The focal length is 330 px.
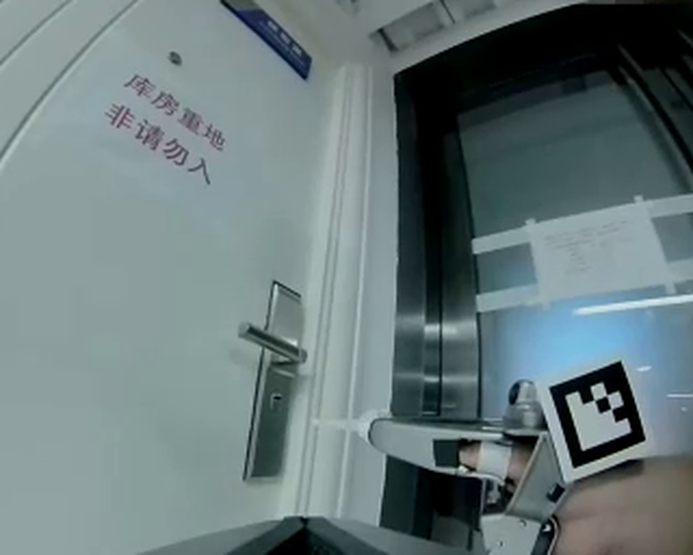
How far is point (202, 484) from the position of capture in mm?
346

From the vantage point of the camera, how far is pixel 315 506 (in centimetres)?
44.4

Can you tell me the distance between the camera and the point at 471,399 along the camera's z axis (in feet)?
2.506

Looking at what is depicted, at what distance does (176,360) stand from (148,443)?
0.373 feet

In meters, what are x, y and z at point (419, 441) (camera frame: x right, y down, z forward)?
(0.055, 0.115, 0.214)

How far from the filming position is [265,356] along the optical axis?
0.497 metres

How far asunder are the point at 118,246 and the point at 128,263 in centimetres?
2.6

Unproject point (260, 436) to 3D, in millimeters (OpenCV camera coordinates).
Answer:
(-128, 239, 440)

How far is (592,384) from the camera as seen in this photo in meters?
0.173

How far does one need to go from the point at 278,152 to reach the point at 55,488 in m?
0.676

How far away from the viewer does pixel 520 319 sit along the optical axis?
808 mm

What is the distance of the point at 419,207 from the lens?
1.019 metres

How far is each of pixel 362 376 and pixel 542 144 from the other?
0.982m

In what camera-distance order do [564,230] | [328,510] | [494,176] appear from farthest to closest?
[494,176] > [564,230] > [328,510]

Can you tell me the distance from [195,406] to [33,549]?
26.5cm

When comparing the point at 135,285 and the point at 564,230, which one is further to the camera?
the point at 564,230

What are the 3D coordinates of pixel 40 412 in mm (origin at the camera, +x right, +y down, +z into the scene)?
(-317, 121, 229)

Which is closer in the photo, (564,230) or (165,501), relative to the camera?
(165,501)

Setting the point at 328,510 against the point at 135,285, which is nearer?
the point at 135,285

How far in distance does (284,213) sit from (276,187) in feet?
0.177

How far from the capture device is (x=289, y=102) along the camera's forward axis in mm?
754

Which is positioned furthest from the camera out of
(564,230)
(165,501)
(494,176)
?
(494,176)

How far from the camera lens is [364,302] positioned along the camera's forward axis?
2.395 ft
